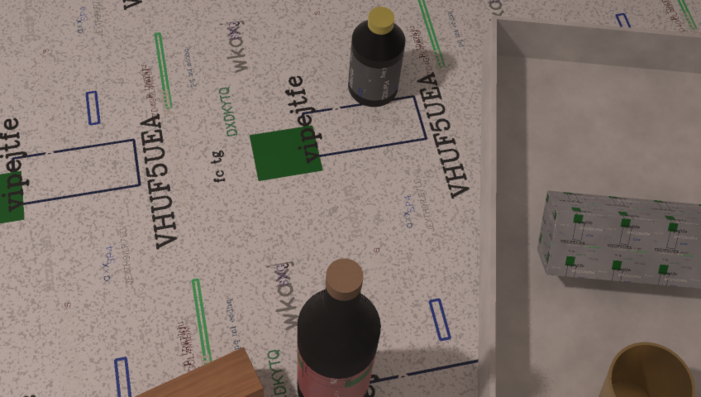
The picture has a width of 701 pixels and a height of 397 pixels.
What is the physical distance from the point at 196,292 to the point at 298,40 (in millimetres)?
371

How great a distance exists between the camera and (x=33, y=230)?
3.608 ft

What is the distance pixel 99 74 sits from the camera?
1.205 metres

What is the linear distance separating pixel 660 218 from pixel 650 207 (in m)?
0.033

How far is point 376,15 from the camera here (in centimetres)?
109.6

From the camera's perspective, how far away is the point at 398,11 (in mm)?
1275

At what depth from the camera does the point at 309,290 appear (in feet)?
3.548

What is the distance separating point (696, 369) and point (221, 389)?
52.2cm

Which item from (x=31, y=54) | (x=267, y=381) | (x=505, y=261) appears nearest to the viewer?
(x=267, y=381)

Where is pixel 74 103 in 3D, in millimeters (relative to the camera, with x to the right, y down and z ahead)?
(-341, -117, 1183)

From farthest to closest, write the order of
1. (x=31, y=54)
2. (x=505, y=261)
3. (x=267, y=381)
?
(x=31, y=54)
(x=505, y=261)
(x=267, y=381)

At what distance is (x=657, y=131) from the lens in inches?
47.31

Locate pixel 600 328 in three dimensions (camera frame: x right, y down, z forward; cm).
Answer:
(28.1, 14.6, 107.4)

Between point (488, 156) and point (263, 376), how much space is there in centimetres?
35.8

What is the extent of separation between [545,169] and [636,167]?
11.5 centimetres

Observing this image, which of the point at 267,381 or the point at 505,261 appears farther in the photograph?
the point at 505,261

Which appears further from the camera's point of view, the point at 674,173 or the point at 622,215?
the point at 674,173

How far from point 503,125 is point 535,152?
53 mm

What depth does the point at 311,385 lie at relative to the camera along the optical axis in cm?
92.7

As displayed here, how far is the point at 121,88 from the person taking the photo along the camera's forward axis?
119.7cm

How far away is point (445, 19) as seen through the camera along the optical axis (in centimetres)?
127.3

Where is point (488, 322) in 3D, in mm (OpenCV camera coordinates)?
(145, 130, 1002)

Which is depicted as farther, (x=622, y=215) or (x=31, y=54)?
(x=31, y=54)
